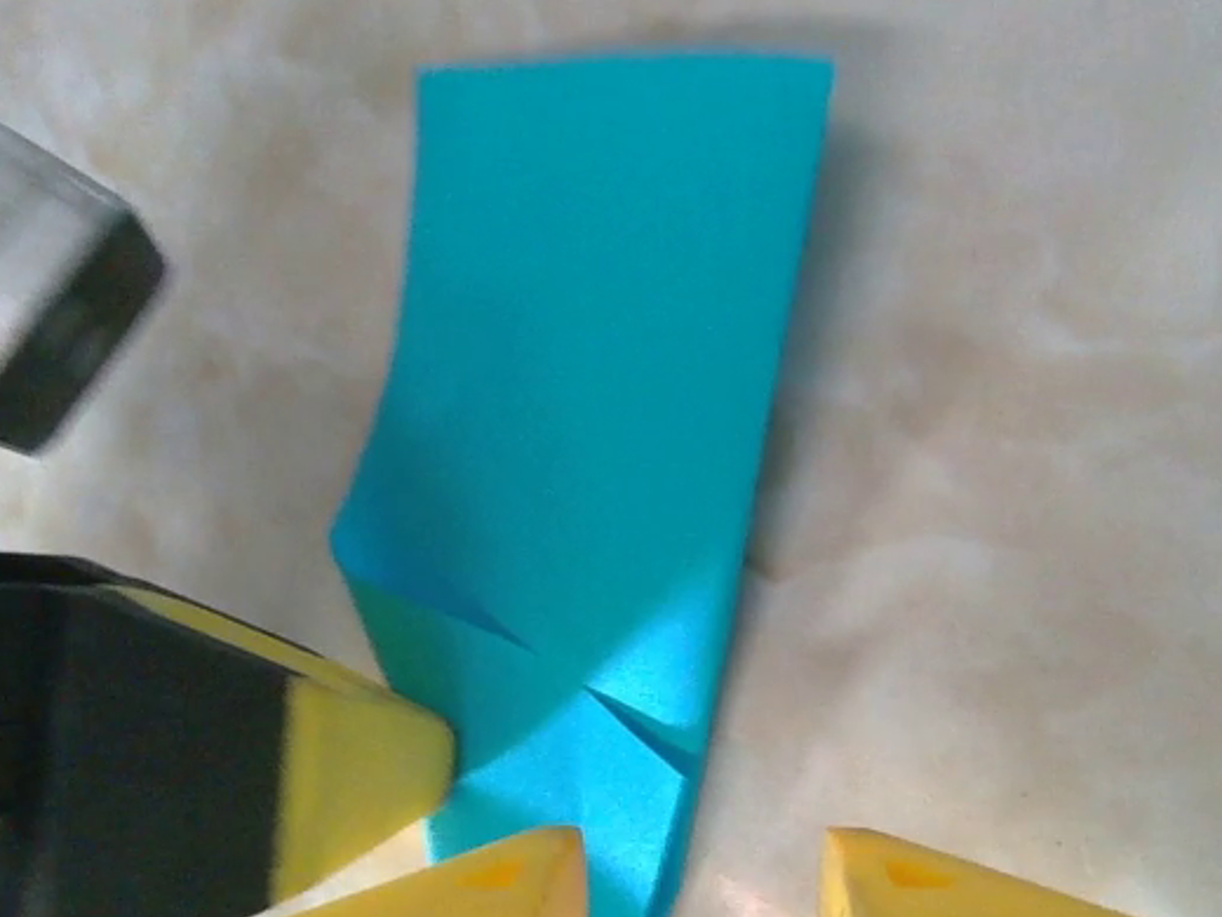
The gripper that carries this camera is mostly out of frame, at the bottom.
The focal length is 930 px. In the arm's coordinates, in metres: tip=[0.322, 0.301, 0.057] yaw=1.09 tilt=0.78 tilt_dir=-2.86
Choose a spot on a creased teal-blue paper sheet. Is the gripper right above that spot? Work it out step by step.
Creased teal-blue paper sheet: pixel (544, 520)
Spot straight below the gripper: (882, 796)
Gap right in the picture: about -0.062 m
Gap up in the picture: about 0.042 m
Picture right, in the arm's axes = (cos(yaw), sin(yaw)) = (cos(1.09), sin(1.09)) = (0.462, 0.887)
Picture up, in the arm's axes = (-sin(yaw), cos(yaw)) = (-0.887, 0.462)
Move = gap right * picture right + gap up * picture up = -0.062 * (0.462, 0.887) + 0.042 * (-0.887, 0.462) = (-0.066, -0.036) m
Goal = tip + move = (0.322, 0.301) + (-0.066, -0.036) = (0.256, 0.265) m
Length of the move = sqrt((-0.066)^2 + (-0.036)^2) = 0.075 m
Lined up (within 0.02 m)? 0.075 >= 0.02, so no
